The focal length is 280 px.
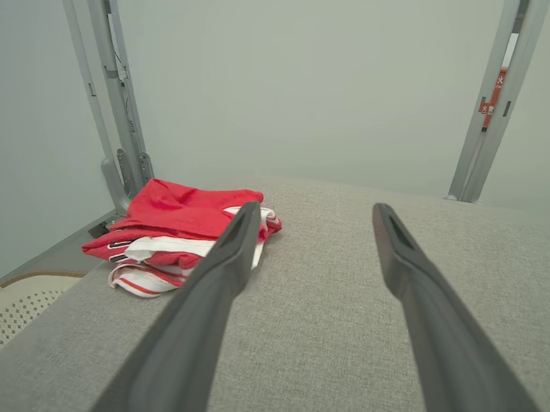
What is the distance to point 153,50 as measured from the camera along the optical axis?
0.808m

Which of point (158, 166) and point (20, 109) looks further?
point (158, 166)

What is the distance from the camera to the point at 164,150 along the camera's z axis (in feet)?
3.176

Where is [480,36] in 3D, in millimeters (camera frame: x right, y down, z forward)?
(441, -365, 530)

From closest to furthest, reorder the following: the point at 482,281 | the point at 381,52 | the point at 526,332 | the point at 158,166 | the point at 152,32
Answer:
1. the point at 526,332
2. the point at 482,281
3. the point at 381,52
4. the point at 152,32
5. the point at 158,166

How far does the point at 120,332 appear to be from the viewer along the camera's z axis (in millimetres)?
256

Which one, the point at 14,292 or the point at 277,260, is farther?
the point at 14,292

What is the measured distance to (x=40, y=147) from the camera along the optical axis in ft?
2.360

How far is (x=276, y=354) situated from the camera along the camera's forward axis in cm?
22.6

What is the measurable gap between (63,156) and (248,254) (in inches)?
34.94

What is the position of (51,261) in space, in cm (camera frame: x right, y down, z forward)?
(-59.7, 14.8, 80.3)

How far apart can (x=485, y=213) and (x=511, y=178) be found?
1.184 feet

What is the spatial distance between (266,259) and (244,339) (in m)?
0.094

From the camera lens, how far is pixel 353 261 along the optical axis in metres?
0.305

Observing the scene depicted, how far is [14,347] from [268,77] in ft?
2.286

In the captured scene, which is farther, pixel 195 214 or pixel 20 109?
pixel 20 109

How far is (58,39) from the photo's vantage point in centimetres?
69.2

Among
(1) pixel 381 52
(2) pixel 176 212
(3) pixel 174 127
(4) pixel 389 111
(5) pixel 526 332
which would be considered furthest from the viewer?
(3) pixel 174 127

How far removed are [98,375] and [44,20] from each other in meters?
0.806

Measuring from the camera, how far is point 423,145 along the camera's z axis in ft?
2.215

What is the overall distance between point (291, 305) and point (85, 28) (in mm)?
903

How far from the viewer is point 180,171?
98.9 centimetres

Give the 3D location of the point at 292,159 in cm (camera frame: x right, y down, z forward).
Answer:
(5.4, -13.8, 82.3)
